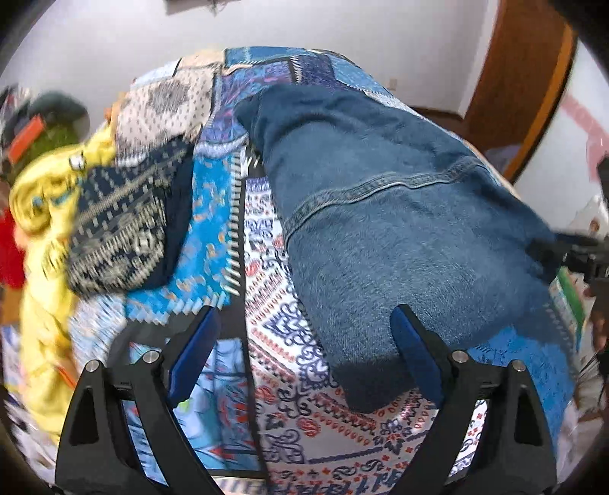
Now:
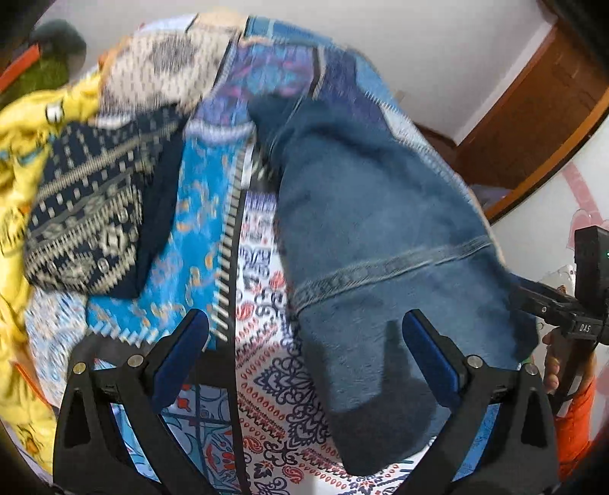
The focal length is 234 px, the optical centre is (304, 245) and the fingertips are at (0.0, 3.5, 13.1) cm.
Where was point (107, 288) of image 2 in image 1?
[142, 280]
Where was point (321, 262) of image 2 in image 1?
[294, 201]
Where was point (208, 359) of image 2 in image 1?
[223, 314]
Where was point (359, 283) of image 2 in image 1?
[324, 205]
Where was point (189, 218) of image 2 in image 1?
[203, 210]
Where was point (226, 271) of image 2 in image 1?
[235, 240]
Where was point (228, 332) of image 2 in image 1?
[240, 288]
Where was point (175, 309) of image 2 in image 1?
[196, 280]
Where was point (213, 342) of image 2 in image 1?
[227, 298]
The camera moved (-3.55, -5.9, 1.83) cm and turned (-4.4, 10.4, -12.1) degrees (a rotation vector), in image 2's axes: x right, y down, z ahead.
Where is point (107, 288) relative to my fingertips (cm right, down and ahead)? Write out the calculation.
Same point in image 1: (142, 280)
Lens distortion: too large to triangulate
Estimated depth ≈ 16.1 cm
Right of the camera ≈ -18.7 cm
Down from the camera ≈ 4.0 cm
Offset = (right, down, depth) - fingertips = (-18.7, 4.0, 16.1) - (0.0, 3.5, 13.1) = (-18.7, 0.5, 3.0) cm
Between the fingers? no
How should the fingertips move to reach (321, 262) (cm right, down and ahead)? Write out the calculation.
Same point in image 1: (294, 201)
Lens distortion: small
Without the rotation = (294, 201) rotated by (4.4, -10.4, 12.1) degrees = (262, 175)
Disparity in y = 175 - 262 = -87 px
Pixels from centre = 175 - 245 = -70 px
Depth = (focal length * move down - pixels from centre * move ahead) / disparity = (234 * (-5.9) - (-70) * 1.83) / (-87) = (-1380.6 - (-128.1)) / (-87) = -1252.5 / (-87) = 14.4 cm
Right of the camera = (x - centre x) * depth / focal length = (321 - 304) * 14.4 / 234 = 1.0 cm
Down from the camera = (y - centre y) * depth / focal length = (262 - 245) * 14.4 / 234 = 1.0 cm
Offset = (right, down, depth) - fingertips = (1.0, 1.0, 14.4) - (0.0, 3.5, 13.1) = (1.0, -2.5, 1.3) cm
Between the fingers? no
